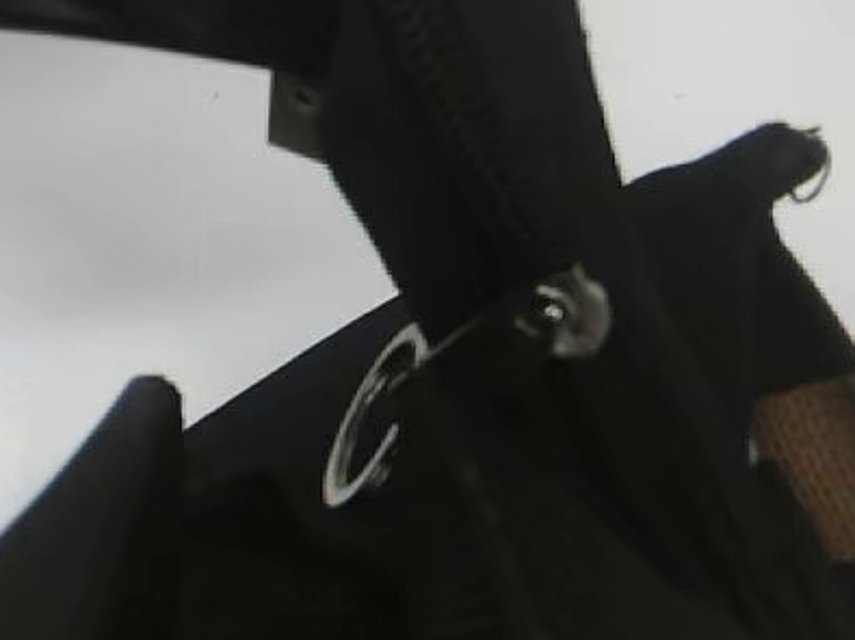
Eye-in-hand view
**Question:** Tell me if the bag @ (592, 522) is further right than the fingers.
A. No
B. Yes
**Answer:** B.

